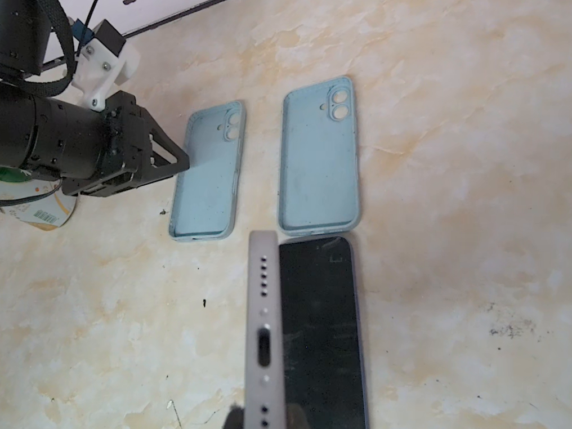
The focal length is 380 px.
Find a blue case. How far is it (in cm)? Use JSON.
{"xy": [319, 151], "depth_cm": 36.1}
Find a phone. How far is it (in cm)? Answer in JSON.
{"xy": [322, 348], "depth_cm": 28.6}
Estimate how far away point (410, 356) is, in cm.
26.8
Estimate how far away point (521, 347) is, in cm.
24.4
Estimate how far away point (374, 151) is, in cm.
33.9
